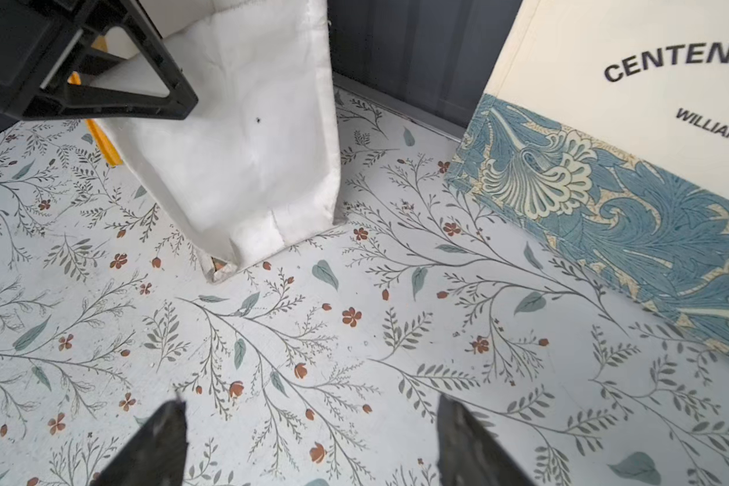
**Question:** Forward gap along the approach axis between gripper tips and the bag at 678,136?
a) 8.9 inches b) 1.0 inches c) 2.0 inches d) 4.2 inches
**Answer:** a) 8.9 inches

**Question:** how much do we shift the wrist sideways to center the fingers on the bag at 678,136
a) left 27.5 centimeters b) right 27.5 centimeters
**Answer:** b) right 27.5 centimeters

